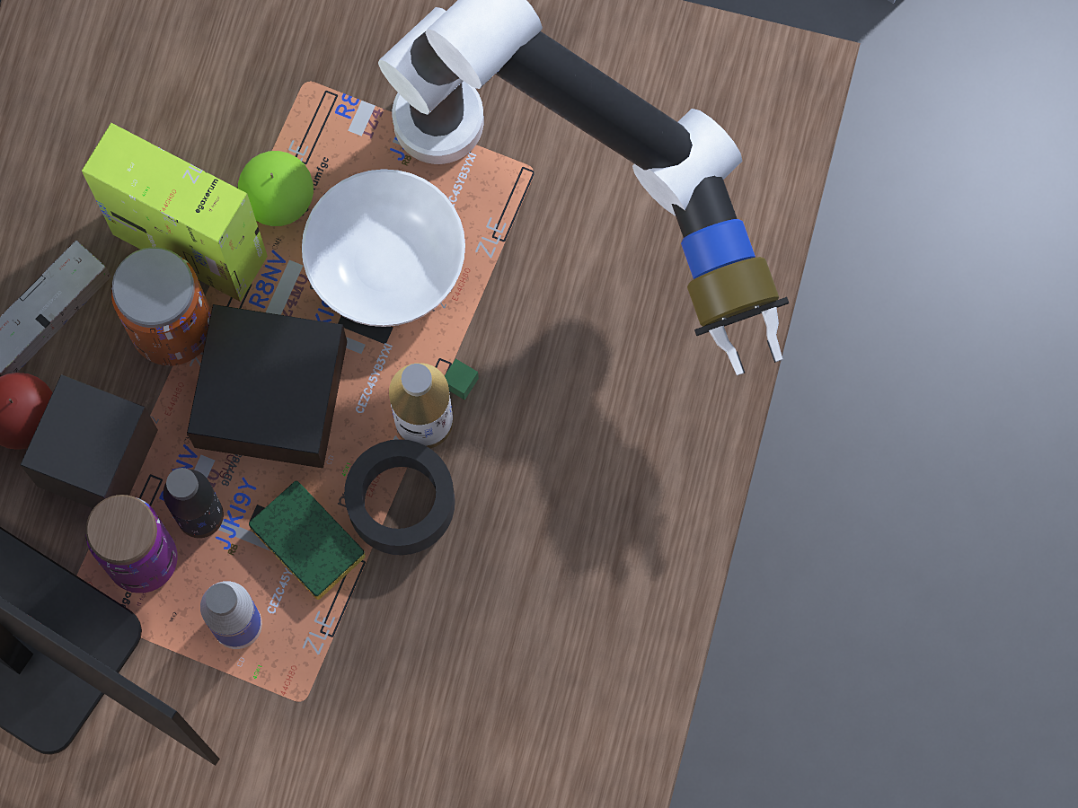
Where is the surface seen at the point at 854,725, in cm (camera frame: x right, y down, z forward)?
(39.3, 40.1, 348.7)

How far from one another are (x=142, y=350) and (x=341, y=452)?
0.761 feet

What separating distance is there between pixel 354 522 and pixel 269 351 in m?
0.199

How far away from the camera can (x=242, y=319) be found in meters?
2.888

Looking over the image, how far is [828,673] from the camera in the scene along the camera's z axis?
3503mm

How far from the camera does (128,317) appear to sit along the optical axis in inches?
110.35

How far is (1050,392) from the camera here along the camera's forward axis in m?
3.593

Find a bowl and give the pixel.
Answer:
[383, 248]

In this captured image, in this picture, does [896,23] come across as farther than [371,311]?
Yes

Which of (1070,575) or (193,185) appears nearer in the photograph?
(193,185)

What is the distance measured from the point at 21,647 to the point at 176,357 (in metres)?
0.343

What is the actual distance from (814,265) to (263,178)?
3.170 feet

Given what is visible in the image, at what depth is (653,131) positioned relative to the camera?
8.871 feet

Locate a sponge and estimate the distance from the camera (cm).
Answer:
(307, 540), 287.0 cm

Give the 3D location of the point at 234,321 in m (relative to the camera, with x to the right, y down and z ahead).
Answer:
(-0.314, -0.085, 2.887)

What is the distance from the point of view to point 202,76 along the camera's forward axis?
9.925 ft

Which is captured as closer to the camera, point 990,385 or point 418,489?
point 418,489

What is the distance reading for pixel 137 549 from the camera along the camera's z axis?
2.741 meters

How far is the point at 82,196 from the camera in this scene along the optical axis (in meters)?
2.992
